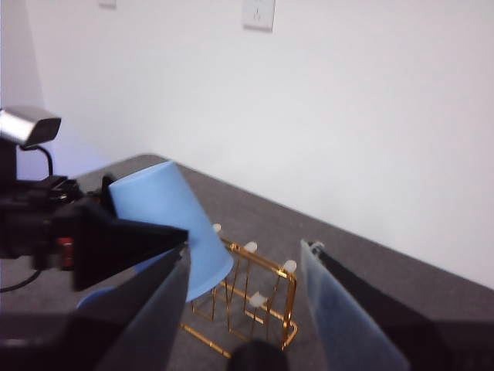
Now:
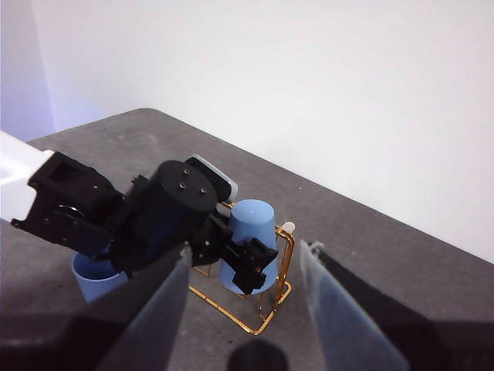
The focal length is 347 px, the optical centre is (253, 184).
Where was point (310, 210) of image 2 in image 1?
hidden
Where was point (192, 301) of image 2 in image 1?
[197, 348]
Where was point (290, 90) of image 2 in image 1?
[285, 130]
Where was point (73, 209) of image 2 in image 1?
moved
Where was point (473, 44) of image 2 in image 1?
[455, 80]
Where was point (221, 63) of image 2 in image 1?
[218, 108]
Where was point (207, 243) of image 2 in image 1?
moved
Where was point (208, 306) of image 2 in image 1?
[213, 352]
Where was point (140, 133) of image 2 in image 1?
hidden
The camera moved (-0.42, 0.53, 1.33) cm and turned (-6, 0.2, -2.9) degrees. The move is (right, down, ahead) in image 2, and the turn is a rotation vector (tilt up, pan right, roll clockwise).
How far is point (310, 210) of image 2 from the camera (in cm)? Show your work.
Match in image 1: hidden, so can't triangulate
Estimated depth ≈ 84.2 cm
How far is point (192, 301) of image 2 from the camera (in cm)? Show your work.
Match in image 1: (197, 348)
Lens distortion: small
Without the rotation = (197, 348) rotated by (6, -0.2, 2.9) degrees = (191, 303)
Shift in y = 303 − 301 = 2 px, too small to triangulate
Estimated depth ≈ 59.3 cm
